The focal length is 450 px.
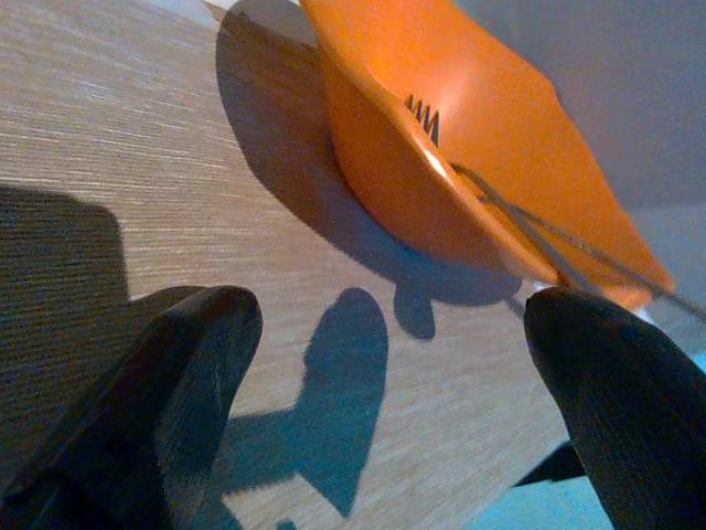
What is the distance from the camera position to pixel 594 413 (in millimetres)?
76

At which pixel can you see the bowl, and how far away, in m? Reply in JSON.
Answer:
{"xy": [463, 145], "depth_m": 0.250}

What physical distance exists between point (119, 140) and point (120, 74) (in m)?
0.029

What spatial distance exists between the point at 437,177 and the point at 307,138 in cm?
9.0

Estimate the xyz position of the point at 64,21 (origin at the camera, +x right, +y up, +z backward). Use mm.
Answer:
(-92, 77, -141)

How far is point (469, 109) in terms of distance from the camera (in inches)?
9.87

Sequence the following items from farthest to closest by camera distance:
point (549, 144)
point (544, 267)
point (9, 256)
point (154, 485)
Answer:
point (549, 144)
point (544, 267)
point (9, 256)
point (154, 485)

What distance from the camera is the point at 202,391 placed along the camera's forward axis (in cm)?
7.3

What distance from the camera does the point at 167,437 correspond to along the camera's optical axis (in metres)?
0.062

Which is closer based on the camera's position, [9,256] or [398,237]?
[9,256]

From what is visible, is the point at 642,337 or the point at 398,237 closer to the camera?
the point at 642,337

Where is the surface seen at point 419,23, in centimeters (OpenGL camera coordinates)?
(3.4, 12.2, -22.5)

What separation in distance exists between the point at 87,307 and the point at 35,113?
0.059m

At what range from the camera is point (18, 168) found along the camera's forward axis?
0.357 feet

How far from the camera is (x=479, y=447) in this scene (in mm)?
152

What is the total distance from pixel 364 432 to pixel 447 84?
0.195 meters

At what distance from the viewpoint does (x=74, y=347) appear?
0.316 ft

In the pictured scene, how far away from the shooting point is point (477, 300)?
20.1cm
